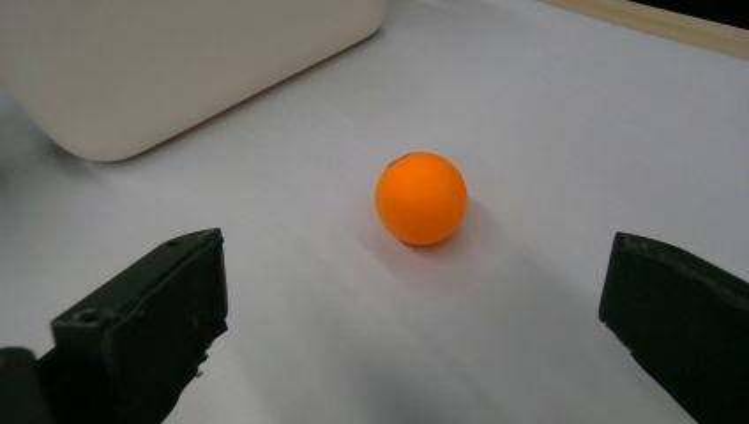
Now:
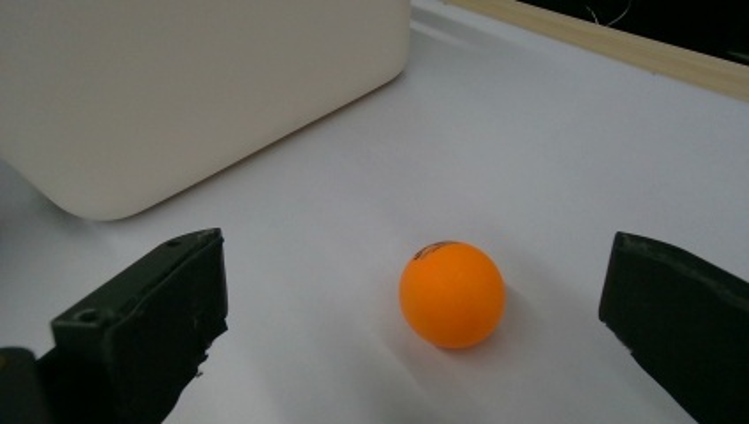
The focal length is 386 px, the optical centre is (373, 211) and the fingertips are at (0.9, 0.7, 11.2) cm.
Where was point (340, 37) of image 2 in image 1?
out of view
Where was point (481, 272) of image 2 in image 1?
[447, 177]
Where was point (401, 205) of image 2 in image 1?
[381, 139]
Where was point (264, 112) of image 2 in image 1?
[251, 59]
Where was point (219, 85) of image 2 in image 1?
[209, 30]
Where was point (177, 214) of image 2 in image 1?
[177, 155]
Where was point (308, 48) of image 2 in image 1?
out of view
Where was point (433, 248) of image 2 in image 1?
[406, 157]
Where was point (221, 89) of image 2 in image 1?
[211, 34]
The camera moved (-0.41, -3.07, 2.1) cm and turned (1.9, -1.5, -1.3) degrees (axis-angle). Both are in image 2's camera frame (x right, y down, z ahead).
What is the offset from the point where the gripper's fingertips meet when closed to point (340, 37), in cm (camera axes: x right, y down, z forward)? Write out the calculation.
In image 1: out of view, so can't triangulate
Depth by eye ~ 22.3 cm
Right of the camera = (x - centre x) * depth / focal length = (340 - 373) * 22.3 / 386 = -1.9 cm
Down from the camera = (y - centre y) * depth / focal length = (37 - 211) * 22.3 / 386 = -10.1 cm
Offset = (right, down, depth) - fingertips = (-1.9, -10.1, 22.3) - (0.9, 0.7, 11.2) = (-2.8, -10.8, 11.1) cm
Would the fingertips close on that exact spot? no
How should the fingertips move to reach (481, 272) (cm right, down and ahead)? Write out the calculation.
In image 1: (447, 177)
Lens distortion: small
With the camera's turn undone = (447, 177) rotated by (-1.9, 1.5, 1.3) degrees = (458, 192)
Shift in y = 192 - 272 = -80 px
Pixels from centre = 192 - 211 = -19 px
Depth = (focal length * move down - pixels from centre * move ahead) / shift = (386 * (-3.07) - (-19) * 2.1) / (-80) = (-1185.02 - (-39.9)) / (-80) = -1145.12 / (-80) = 14.3 cm
Right of the camera = (x - centre x) * depth / focal length = (481 - 373) * 14.3 / 386 = 4.0 cm
Down from the camera = (y - centre y) * depth / focal length = (272 - 211) * 14.3 / 386 = 2.3 cm
Offset = (right, down, depth) - fingertips = (4.0, 2.3, 14.3) - (0.9, 0.7, 11.2) = (3.1, 1.6, 3.1) cm
Would the fingertips close on that exact spot? no
